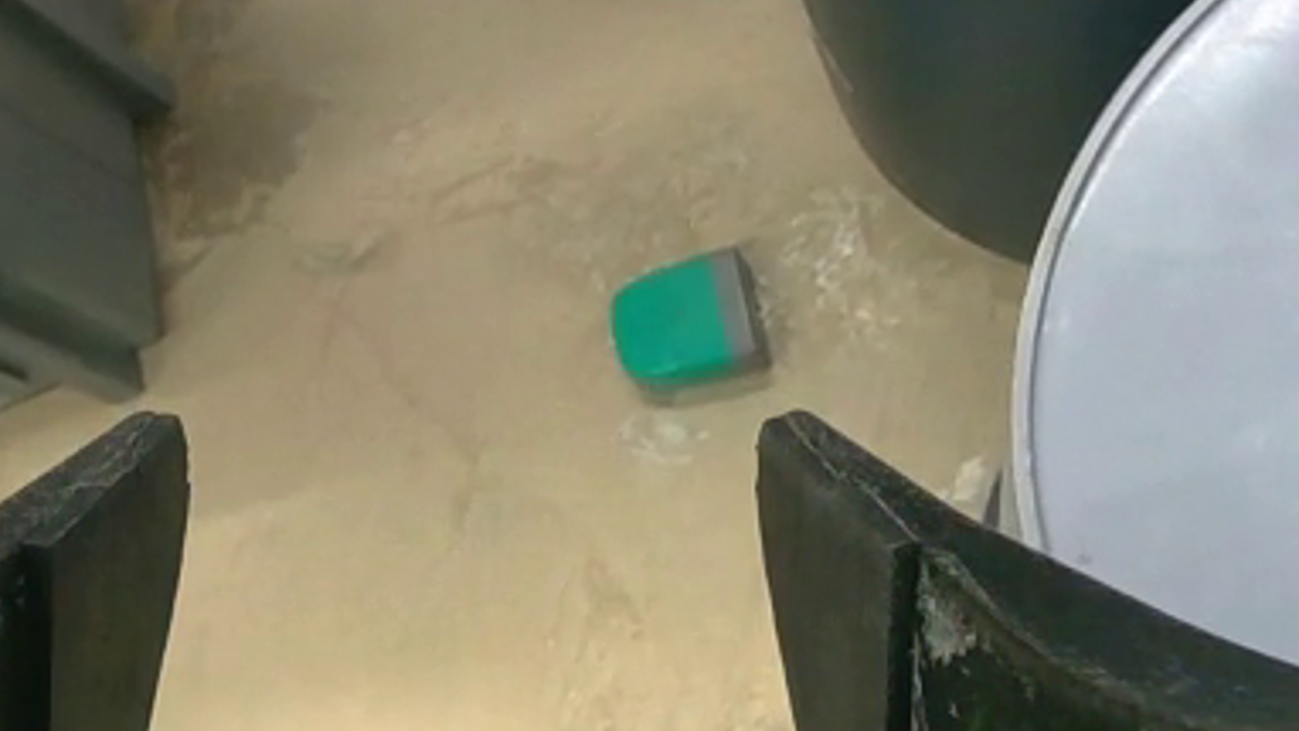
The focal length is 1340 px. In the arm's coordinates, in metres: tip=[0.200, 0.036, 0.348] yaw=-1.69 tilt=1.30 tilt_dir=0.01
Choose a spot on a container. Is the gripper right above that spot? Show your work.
Container: pixel (1280, 402)
Spot straight below the gripper: (901, 700)
Offset right in the image ~ 0.089 m
Offset up in the image ~ 0.014 m
Image right, in the arm's axes = (cos(yaw), sin(yaw)) = (cos(-1.69), sin(-1.69)) = (-0.119, -0.993)
Image up, in the arm's axes = (-sin(yaw), cos(yaw)) = (0.993, -0.119)
Move = offset right * image right + offset up * image up = 0.089 * (-0.119, -0.993) + 0.014 * (0.993, -0.119) = (0.003, -0.090) m
New position = tip + move = (0.200, 0.036) + (0.003, -0.090) = (0.203, -0.054) m
Length of the move = sqrt(0.003**2 + (-0.090)**2) = 0.090 m
Lined up (within 0.02 m)? 0.090 >= 0.02, so no
